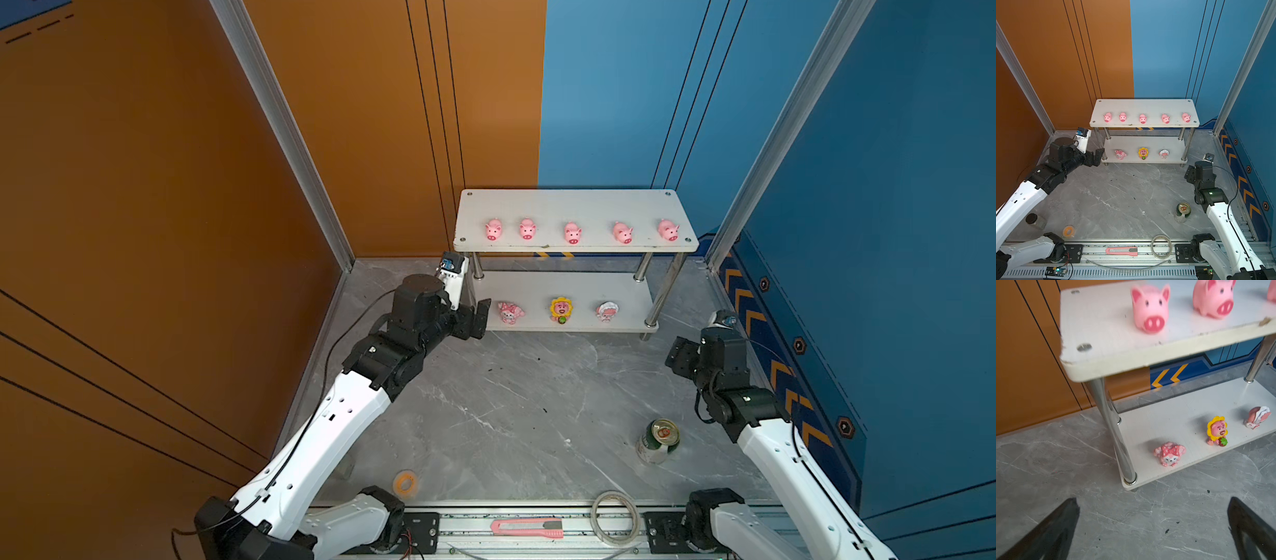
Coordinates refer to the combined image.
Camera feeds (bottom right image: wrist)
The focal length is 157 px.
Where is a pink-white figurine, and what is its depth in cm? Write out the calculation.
Location: (1170, 454)
Endpoints: (1161, 445), (1178, 460)
Size in pixels = √((1178 - 1161)² + (460 - 445)²) = 23 px
True size ≈ 4.8 cm
Distance from the camera = focal length · true size / size in pixels = 157 · 4.8 / 23 = 32.8 cm
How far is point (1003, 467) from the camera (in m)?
0.44
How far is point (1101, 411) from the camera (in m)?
0.17
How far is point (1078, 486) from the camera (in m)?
0.40
